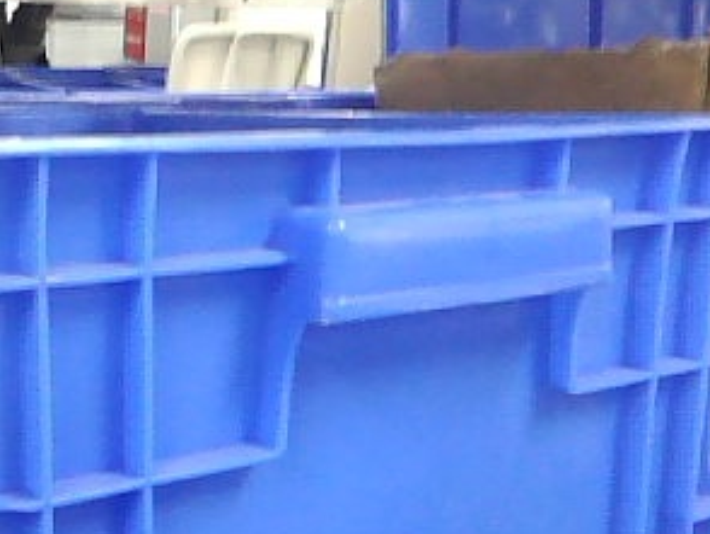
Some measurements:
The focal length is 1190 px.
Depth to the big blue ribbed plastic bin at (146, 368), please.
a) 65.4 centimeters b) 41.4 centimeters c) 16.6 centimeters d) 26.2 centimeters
d)
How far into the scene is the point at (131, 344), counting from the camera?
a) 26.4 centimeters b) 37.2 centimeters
a)
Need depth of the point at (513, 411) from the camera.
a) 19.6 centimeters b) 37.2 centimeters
b)
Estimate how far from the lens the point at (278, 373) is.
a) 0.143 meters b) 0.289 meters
b)
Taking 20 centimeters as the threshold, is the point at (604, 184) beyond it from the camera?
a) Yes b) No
a)
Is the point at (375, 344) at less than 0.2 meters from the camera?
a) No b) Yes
a)
